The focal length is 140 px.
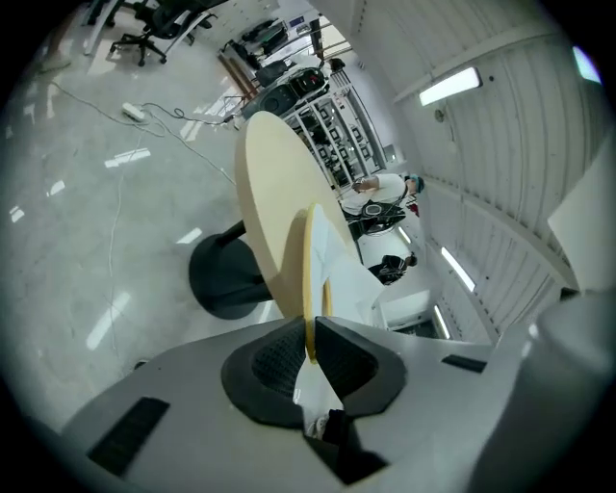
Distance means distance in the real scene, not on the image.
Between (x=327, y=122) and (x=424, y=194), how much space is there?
3.147 metres

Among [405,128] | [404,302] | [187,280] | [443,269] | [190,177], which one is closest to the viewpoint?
[187,280]

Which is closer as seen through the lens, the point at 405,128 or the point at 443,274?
the point at 405,128

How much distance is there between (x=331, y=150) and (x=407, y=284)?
5.071 m

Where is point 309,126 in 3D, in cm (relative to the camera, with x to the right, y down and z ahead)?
(0.9, -266.3, 268.3)

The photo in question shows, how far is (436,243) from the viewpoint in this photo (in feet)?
12.178

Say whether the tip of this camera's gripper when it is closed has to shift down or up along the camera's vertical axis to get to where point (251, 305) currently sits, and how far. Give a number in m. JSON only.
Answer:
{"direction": "down", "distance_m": 0.381}

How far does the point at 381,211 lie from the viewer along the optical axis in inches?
51.55

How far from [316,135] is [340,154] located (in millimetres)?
768

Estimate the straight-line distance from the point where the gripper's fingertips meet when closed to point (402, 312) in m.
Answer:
6.102

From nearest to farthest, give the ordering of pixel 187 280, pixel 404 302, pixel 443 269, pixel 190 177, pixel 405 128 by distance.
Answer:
pixel 187 280 < pixel 190 177 < pixel 405 128 < pixel 443 269 < pixel 404 302

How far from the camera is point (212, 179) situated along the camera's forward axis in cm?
101.7

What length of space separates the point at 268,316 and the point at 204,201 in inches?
39.97

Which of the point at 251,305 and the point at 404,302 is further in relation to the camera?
the point at 404,302

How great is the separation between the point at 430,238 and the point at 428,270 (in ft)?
4.419

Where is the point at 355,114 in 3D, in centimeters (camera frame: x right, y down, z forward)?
(101.3, -289.4, 243.5)

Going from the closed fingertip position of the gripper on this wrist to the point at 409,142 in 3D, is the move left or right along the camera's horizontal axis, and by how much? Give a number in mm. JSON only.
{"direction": "right", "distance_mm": 2477}

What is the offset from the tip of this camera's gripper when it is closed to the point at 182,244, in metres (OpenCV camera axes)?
(-0.742, -0.070, 0.580)

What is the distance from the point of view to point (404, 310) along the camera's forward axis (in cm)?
455.0

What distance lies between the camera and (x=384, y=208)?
51.78 inches

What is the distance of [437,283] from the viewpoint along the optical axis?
409.7 cm

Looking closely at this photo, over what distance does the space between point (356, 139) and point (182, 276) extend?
11.937 ft

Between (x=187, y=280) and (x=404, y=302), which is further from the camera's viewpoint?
(x=404, y=302)

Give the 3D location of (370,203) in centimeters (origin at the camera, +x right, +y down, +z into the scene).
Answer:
(60.9, -43.3, 136.1)

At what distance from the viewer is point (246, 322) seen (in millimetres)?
907

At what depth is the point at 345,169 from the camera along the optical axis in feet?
9.748

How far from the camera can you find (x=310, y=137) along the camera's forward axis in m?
2.653
